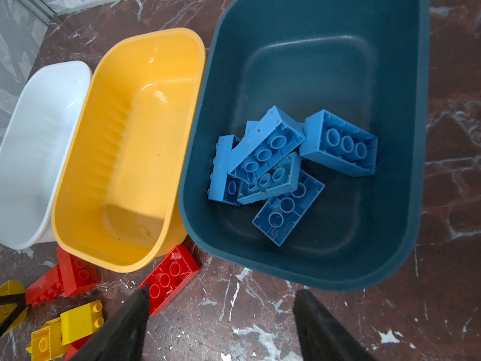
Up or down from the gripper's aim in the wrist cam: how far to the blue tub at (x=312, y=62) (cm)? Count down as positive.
-9.6

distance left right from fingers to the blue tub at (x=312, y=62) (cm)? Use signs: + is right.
+10.7

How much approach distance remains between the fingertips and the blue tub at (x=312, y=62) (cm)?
19.4

